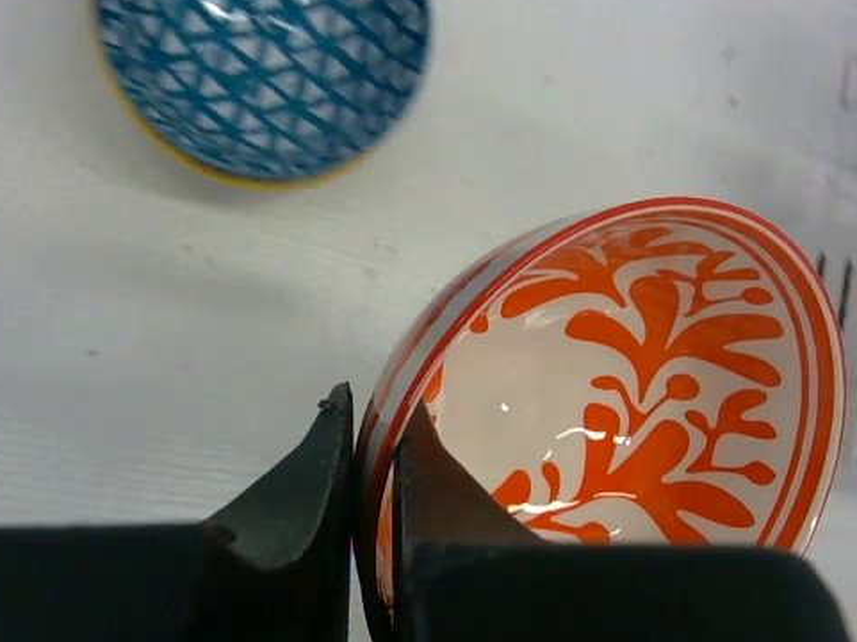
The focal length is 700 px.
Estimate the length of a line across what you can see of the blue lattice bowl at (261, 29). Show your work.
True size ~ 11.6 cm
Edge pixels: (100, 36), (430, 36)
Size in pixels = 430 - 100 = 330 px
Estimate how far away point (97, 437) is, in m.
0.294
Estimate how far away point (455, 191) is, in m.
0.349
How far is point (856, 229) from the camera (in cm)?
35.8
